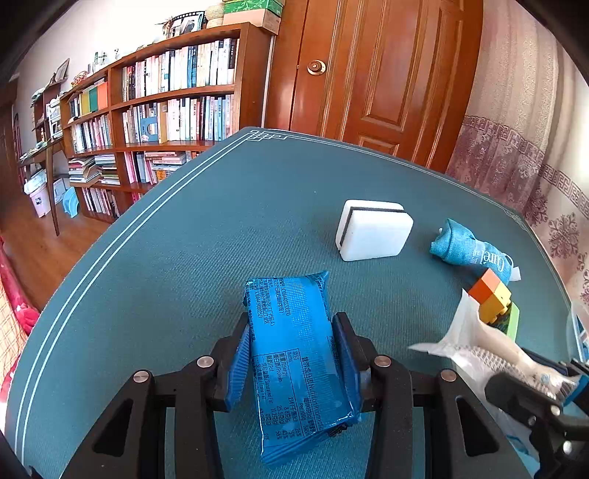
[request] Distance of the surface at [156, 164] from the lens?
1) 138.5 cm 2) 93.6 cm
[reply] 2)
[request] Distance of the surface at [363, 432] from the lens?
1) 77.6 cm 2) 9.9 cm 3) 19.6 cm 4) 39.0 cm
[reply] 2)
[request] Distance of the surface at [135, 376] from the lens?
1) 8.6 cm 2) 6.1 cm 3) 4.4 cm
[reply] 2)
[request] Distance of the surface at [401, 318] from the lens?
1) 9.6 cm 2) 15.8 cm
[reply] 2)
